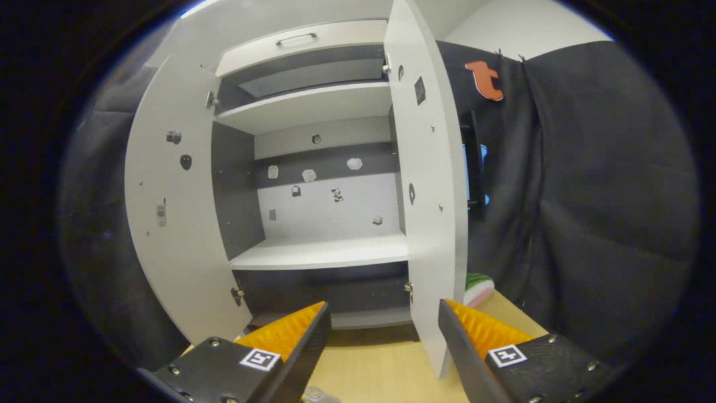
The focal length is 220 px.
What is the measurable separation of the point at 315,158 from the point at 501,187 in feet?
2.573

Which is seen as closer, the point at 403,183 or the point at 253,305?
the point at 403,183

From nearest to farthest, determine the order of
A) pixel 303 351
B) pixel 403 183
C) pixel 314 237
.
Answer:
pixel 303 351
pixel 403 183
pixel 314 237

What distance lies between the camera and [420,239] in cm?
33.6

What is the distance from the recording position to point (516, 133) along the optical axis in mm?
753

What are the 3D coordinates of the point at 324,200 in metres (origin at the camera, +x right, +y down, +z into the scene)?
(-0.113, -0.005, 0.706)

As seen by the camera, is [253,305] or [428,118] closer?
[428,118]

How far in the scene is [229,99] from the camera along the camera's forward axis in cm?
49.8

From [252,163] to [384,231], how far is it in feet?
1.762

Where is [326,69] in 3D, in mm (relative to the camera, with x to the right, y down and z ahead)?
(-115, -480, 556)

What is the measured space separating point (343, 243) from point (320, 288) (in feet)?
0.842

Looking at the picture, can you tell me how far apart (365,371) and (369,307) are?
241 mm

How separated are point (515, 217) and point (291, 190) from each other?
0.971m

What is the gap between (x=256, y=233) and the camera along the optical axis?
0.666m

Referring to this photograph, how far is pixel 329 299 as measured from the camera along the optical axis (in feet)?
2.130

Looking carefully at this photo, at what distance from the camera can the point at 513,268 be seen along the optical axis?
2.744 ft

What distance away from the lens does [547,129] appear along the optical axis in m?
0.682

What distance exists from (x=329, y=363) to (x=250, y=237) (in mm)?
502

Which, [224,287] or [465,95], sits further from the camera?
[465,95]

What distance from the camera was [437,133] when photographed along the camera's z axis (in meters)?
0.203

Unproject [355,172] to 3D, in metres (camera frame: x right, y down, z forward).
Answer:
(-0.011, -0.107, 0.691)

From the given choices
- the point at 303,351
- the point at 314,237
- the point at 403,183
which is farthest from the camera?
the point at 314,237

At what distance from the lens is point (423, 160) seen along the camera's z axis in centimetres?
27.0
